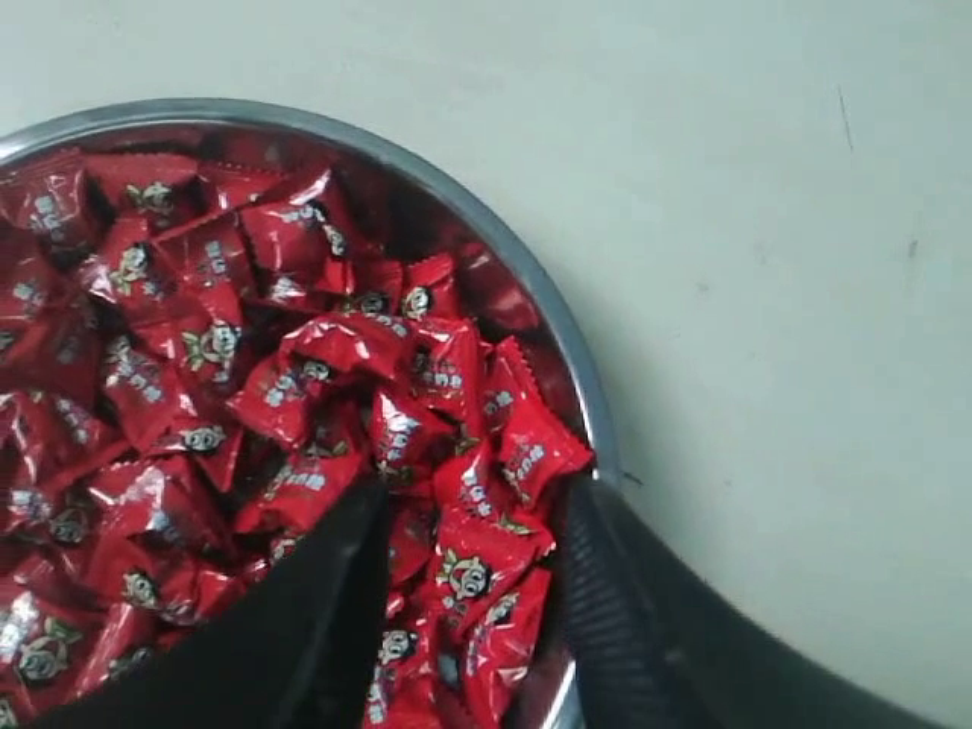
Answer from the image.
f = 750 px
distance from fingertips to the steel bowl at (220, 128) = 15.7cm.
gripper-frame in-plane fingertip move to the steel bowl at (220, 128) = Left: 7.5cm, then up: 5.0cm.
